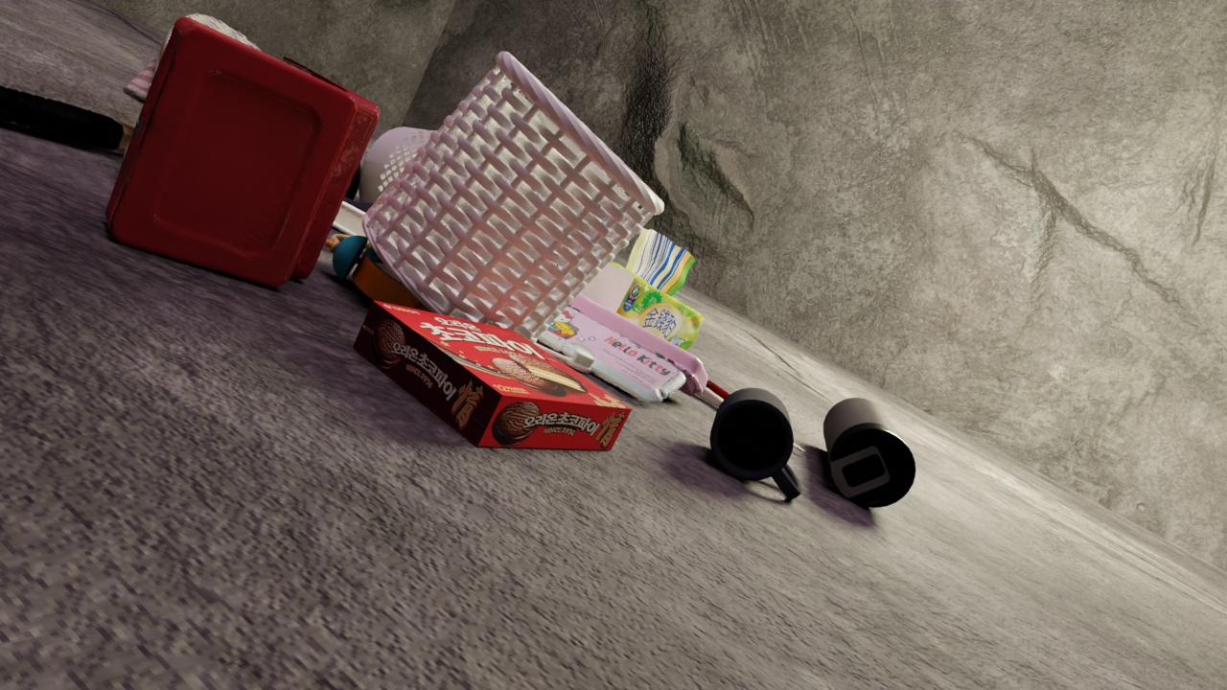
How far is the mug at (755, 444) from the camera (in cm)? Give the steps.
Edge pixels: (729, 394), (796, 497)
Physical size across the line of sight ≈ 11.1 cm
Size in pixels = √((796 − 729)² + (497 − 394)²) = 123 px
Focal length ≈ 880 px
Depth = focal length × physical size / size in pixels = 880 × 11.1 / 123 = 79.4 cm
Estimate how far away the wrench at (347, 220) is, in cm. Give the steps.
Edge pixels: (347, 202), (347, 234)
Physical size across the line of sight ≈ 3.1 cm
Size in pixels = 234 − 202 = 32 px
Depth = focal length × physical size / size in pixels = 880 × 3.1 / 32 = 85.2 cm
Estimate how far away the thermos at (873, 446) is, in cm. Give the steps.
Edge pixels: (864, 398), (864, 508)
Physical size across the line of sight ≈ 12.5 cm
Size in pixels = 508 − 398 = 110 px
Depth = focal length × physical size / size in pixels = 880 × 12.5 / 110 = 100.0 cm
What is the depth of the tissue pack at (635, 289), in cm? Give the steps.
Edge pixels: (596, 276), (699, 332)
Physical size across the line of sight ≈ 15.5 cm
Size in pixels = √((699 − 596)² + (332 − 276)²) = 117 px
Depth = focal length × physical size / size in pixels = 880 × 15.5 / 117 = 116.6 cm
